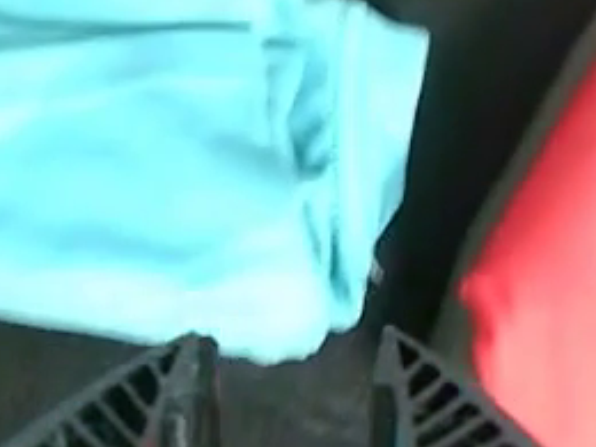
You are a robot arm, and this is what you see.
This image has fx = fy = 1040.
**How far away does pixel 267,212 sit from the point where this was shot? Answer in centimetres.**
30.8

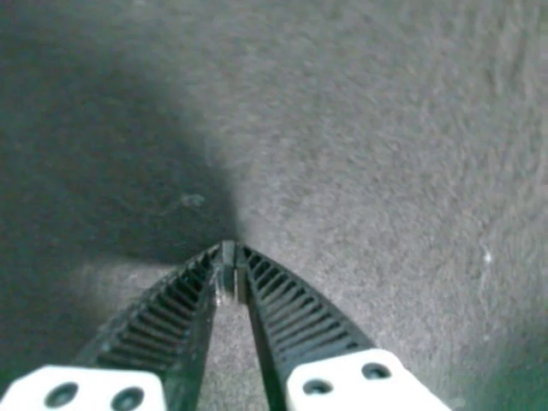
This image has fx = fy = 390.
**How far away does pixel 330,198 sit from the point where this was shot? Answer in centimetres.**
15.9

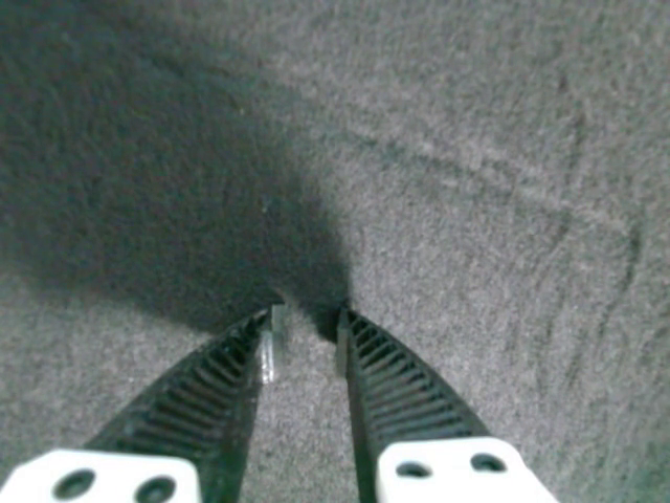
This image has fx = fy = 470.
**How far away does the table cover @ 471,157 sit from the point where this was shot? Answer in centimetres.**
13.9

